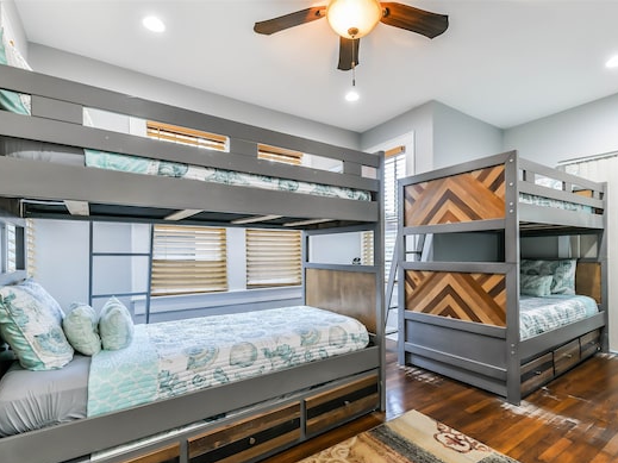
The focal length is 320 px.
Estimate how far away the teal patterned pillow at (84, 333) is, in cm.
151.4
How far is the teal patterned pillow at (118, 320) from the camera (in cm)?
162.0
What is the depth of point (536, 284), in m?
3.619
